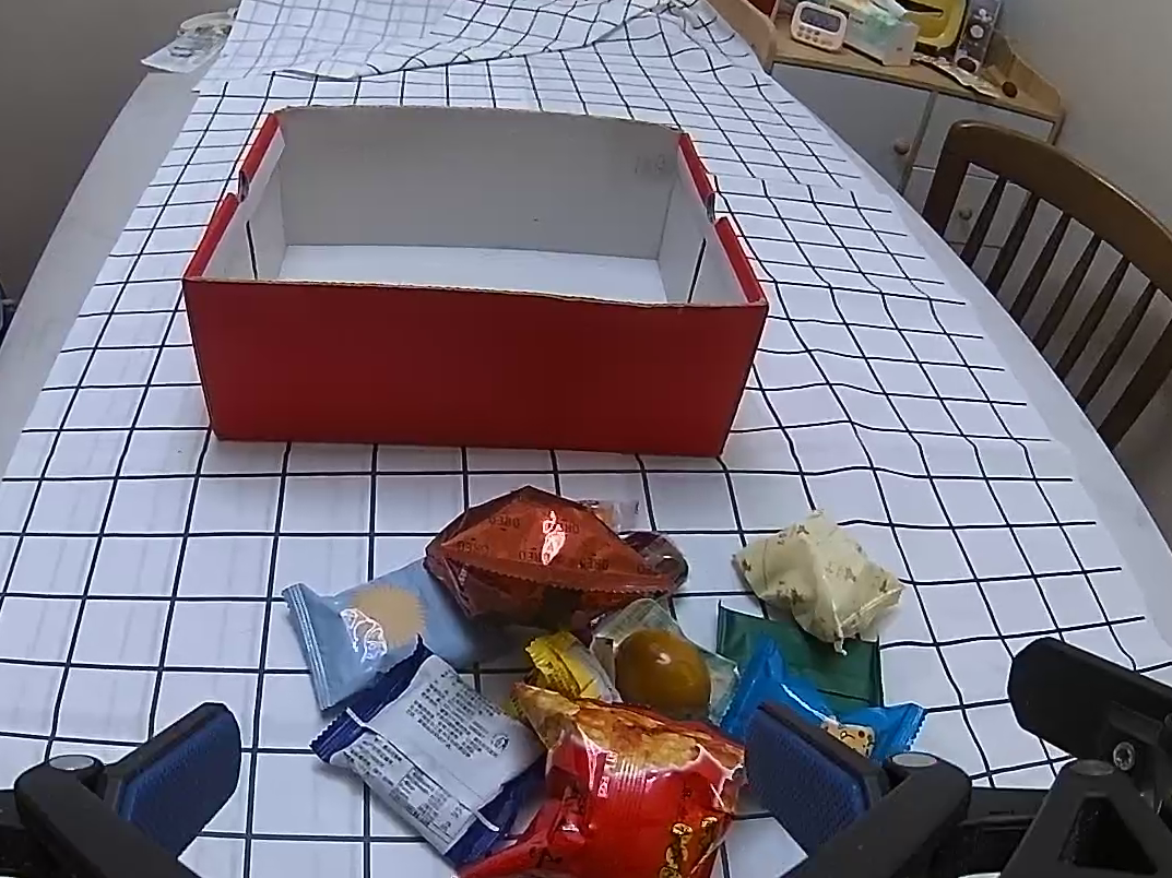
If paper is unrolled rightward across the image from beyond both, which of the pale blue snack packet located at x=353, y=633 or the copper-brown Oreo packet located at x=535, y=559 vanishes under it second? the copper-brown Oreo packet
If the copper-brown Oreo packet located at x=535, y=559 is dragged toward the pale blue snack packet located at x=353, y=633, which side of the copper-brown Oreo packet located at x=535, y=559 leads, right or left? left
